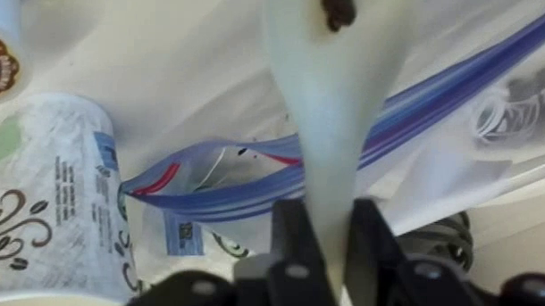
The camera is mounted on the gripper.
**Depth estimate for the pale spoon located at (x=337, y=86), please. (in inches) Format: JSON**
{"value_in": 6.1}

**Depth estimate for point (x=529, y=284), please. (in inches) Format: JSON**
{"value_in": 4.9}

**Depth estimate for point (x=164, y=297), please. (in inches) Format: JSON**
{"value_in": 4.5}

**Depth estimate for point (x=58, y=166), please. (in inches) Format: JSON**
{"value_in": 11.4}

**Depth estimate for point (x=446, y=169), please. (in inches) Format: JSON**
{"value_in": 11.4}

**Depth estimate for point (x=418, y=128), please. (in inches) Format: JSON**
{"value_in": 10.6}

